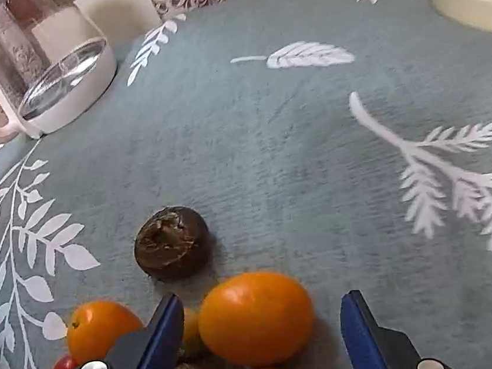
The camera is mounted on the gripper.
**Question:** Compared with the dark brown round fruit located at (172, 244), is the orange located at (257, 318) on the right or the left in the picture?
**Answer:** right

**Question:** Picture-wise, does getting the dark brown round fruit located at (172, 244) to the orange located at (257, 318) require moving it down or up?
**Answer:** down

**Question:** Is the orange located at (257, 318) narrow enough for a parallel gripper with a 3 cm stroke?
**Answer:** no

